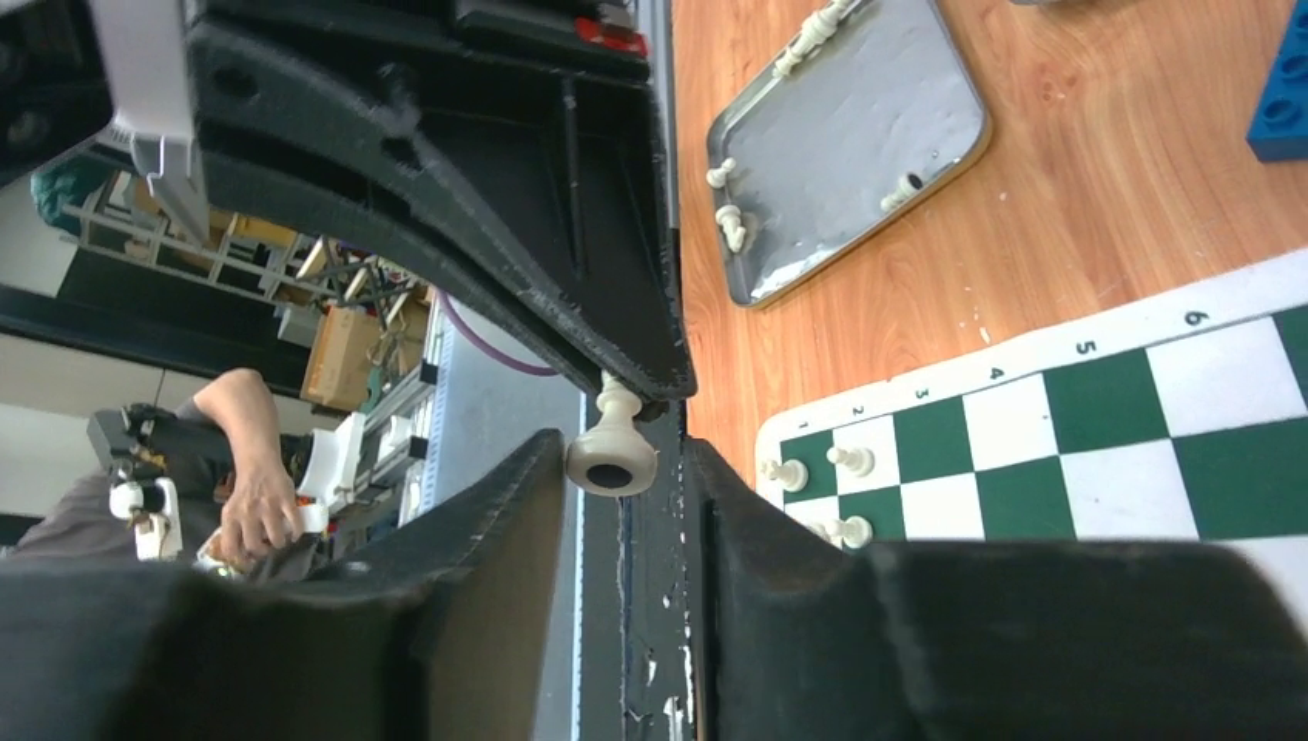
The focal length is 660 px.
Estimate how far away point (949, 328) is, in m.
0.323
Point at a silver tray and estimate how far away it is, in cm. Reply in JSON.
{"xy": [873, 116], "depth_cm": 39.9}
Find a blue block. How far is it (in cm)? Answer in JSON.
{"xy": [1277, 131], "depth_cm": 22.4}
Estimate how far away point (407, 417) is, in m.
1.005
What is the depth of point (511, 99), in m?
0.156
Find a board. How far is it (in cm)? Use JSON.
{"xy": [1109, 428], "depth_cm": 25.4}
